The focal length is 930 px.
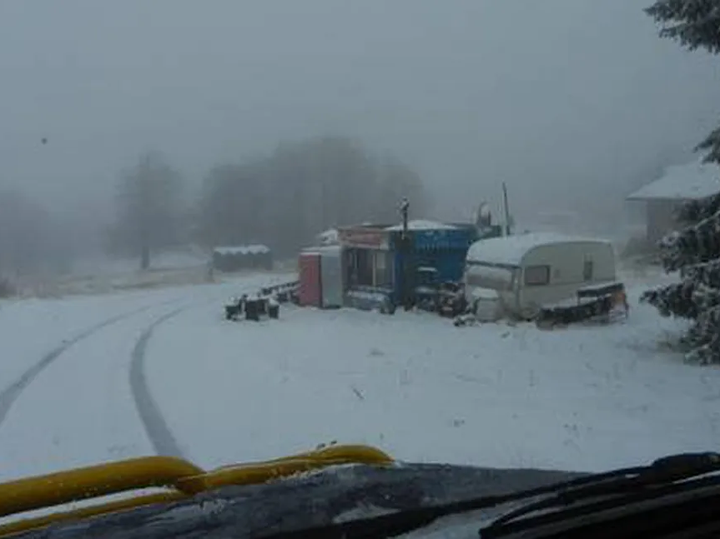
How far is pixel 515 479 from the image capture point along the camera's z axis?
10.4ft

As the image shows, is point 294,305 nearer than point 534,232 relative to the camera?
No

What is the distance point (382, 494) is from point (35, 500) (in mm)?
988

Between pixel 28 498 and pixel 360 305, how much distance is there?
108ft

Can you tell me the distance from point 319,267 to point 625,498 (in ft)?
119

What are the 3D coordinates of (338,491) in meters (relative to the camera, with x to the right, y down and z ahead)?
(-0.07, 0.67, 2.82)

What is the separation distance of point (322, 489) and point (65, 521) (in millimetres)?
756

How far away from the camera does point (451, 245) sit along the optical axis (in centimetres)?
3477

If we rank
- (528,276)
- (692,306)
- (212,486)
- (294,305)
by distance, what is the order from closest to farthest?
(212,486) → (692,306) → (528,276) → (294,305)

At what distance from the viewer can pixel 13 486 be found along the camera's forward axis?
2661 millimetres

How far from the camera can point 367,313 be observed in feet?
110

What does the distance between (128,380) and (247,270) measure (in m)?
63.0

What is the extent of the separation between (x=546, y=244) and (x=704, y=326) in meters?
13.3

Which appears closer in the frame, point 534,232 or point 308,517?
point 308,517

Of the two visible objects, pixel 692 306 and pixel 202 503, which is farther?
pixel 692 306

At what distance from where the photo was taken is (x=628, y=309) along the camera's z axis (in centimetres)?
2839

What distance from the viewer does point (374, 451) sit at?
3617 millimetres

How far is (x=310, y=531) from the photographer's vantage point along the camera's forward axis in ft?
6.86

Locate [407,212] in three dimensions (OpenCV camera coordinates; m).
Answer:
(1.79, -2.16, 34.87)

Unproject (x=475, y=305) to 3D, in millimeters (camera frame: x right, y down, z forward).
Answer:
(3588, 1118, 28886)

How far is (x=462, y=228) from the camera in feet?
116

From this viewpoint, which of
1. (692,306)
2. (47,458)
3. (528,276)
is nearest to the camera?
(47,458)

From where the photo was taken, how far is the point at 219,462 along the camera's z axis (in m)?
10.1
